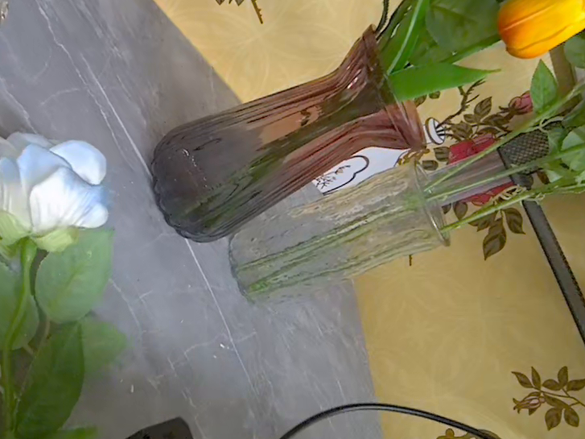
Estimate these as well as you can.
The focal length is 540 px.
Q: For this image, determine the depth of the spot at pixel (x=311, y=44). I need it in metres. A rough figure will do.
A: Around 0.71 meters.
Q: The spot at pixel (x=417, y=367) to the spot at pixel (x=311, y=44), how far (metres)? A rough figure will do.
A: Around 0.47 meters.
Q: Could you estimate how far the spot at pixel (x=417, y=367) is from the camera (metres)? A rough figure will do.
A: Around 0.87 meters.
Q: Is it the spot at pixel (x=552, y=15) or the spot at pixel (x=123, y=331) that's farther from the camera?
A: The spot at pixel (x=123, y=331).
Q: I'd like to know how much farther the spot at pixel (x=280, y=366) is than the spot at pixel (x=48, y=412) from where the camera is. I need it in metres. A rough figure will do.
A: Around 0.29 meters.
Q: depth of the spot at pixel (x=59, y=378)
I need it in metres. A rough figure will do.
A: Around 0.29 meters.
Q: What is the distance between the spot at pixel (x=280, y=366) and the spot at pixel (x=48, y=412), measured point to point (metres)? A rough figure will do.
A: Around 0.32 meters.
